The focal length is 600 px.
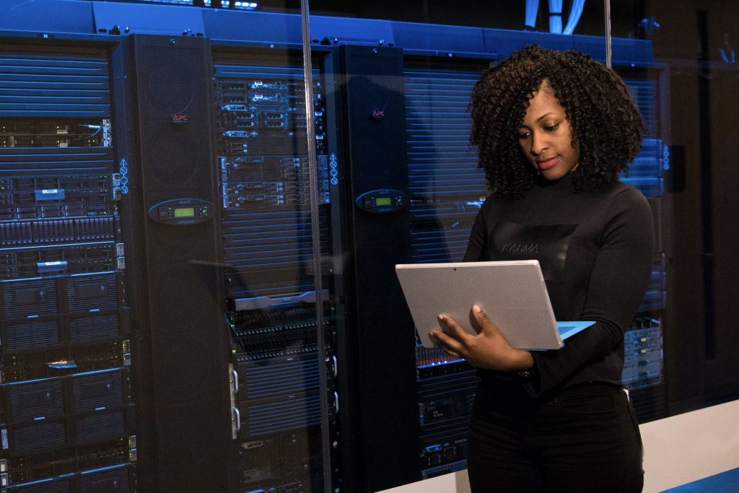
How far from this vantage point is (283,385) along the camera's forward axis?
2.26 metres

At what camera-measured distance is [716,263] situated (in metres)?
3.10

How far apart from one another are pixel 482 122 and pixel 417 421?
4.69 feet

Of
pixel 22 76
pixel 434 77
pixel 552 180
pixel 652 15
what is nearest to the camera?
pixel 552 180

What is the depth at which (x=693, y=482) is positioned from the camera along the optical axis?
290 centimetres

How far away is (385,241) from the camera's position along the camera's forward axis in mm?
2363

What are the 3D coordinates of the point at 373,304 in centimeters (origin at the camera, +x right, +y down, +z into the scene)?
(2, 23, 234)

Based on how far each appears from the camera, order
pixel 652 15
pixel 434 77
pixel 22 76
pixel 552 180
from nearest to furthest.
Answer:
pixel 552 180 → pixel 22 76 → pixel 434 77 → pixel 652 15

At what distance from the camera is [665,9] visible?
9.62 feet

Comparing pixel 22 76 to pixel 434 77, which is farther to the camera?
pixel 434 77

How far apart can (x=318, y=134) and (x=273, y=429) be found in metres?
1.13

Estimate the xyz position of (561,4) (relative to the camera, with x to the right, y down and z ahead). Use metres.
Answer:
(0.88, -1.10, 2.71)

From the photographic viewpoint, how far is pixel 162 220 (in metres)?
2.05

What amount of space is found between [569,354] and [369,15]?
168cm

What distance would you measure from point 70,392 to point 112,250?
483 millimetres

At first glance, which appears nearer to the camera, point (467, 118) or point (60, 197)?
point (60, 197)

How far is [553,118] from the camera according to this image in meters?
1.31

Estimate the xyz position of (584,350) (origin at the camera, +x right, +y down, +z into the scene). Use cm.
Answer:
(42, 20, 115)

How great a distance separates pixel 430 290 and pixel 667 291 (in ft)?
7.36

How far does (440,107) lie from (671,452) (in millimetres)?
1953

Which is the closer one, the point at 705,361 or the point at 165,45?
the point at 165,45

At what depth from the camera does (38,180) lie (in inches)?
76.1

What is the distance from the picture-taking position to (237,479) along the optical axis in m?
2.19
